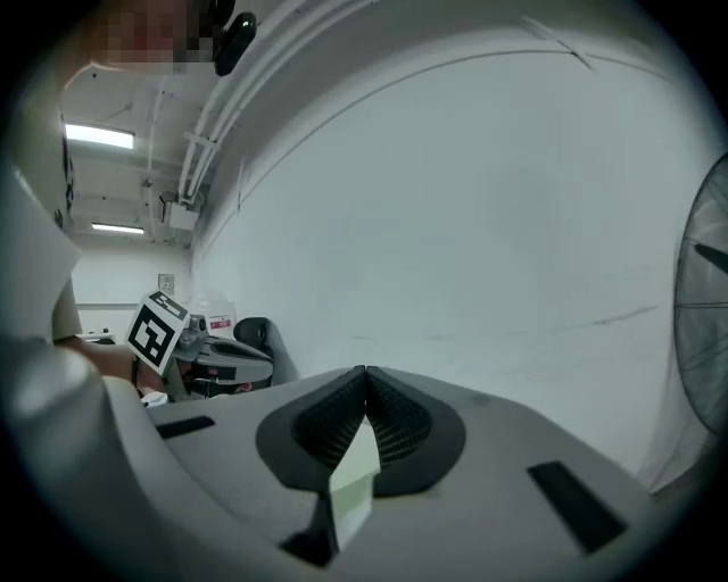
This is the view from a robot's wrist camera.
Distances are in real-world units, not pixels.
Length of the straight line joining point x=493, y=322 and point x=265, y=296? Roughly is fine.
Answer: 110 cm
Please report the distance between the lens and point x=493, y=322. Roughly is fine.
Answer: 38 cm
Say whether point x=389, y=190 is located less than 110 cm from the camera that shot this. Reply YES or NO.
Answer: YES
